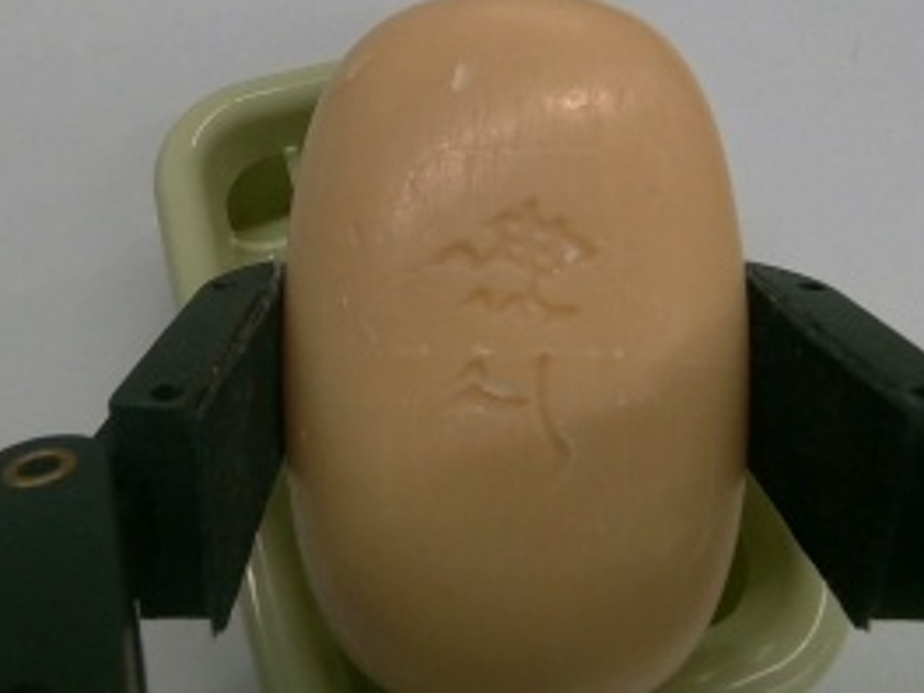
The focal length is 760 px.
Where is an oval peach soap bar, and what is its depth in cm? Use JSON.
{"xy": [516, 320], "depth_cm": 7.8}
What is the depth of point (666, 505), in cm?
7.8
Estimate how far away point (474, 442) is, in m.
0.077
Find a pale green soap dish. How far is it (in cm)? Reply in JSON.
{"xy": [775, 635], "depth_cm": 10.4}
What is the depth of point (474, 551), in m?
0.076
